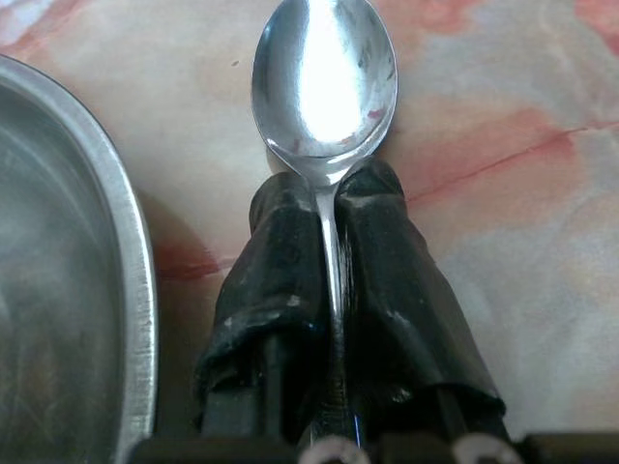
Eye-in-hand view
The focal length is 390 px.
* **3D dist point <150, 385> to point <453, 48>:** 0.13 m
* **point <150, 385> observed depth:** 0.06 m
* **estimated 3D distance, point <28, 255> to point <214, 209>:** 0.05 m
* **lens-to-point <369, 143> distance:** 0.11 m
